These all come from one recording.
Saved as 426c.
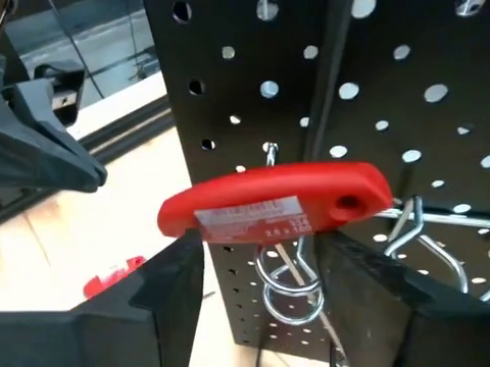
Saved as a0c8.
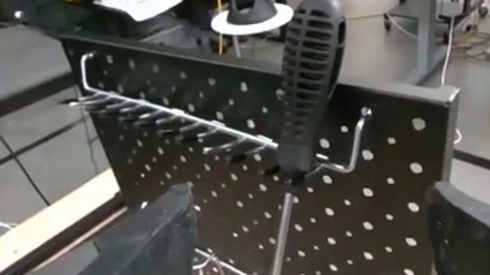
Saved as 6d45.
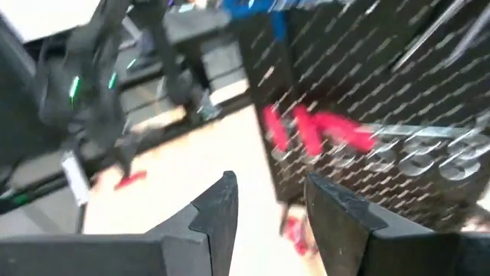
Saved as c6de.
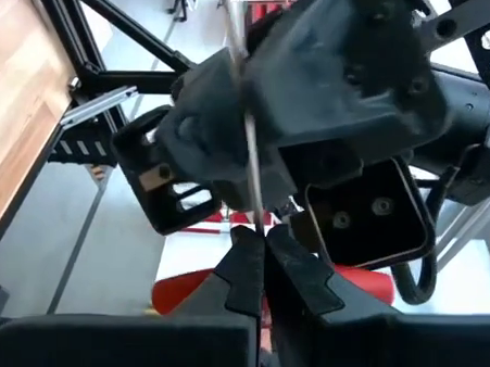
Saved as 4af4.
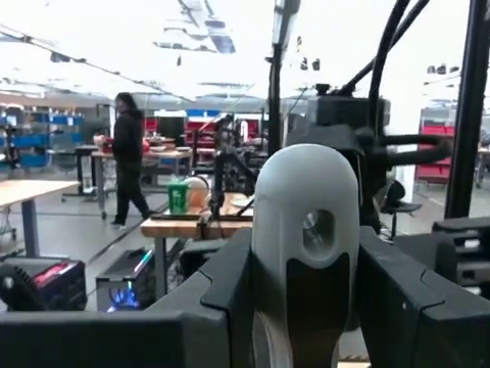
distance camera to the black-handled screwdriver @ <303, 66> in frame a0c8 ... 0.196 m
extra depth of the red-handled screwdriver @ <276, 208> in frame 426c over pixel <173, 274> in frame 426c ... 0.023 m
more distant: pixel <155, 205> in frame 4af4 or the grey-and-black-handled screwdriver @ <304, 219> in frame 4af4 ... pixel <155, 205> in frame 4af4
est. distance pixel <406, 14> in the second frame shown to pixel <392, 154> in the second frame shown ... 3.372 m
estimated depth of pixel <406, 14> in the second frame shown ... 3.230 m
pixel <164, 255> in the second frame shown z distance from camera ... 0.083 m
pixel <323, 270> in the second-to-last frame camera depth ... 0.075 m
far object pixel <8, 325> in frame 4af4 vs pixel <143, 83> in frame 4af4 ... pixel <143, 83> in frame 4af4
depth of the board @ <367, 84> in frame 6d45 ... 0.280 m
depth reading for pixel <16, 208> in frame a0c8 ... 2.253 m
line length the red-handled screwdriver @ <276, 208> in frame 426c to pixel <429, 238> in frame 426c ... 0.089 m
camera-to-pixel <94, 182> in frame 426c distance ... 0.187 m
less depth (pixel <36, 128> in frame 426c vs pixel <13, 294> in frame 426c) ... pixel <36, 128> in frame 426c
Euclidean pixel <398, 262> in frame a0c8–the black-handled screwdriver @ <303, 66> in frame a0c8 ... 0.132 m
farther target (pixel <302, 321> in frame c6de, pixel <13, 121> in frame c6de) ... pixel <13, 121> in frame c6de
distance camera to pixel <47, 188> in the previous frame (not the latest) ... 1.713 m
